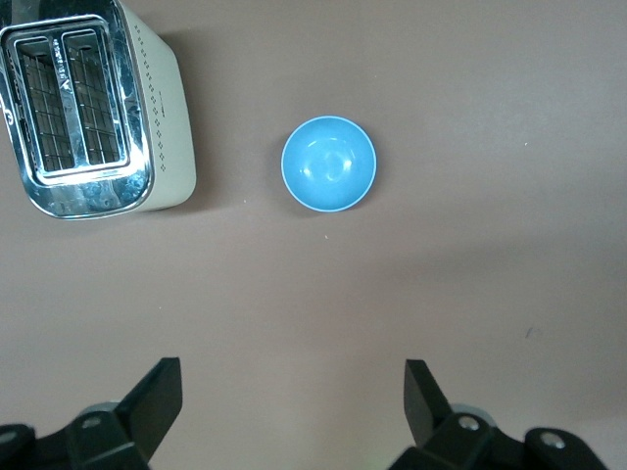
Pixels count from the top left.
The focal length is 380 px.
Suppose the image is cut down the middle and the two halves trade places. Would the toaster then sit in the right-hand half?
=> Yes.
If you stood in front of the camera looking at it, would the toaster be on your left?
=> No.
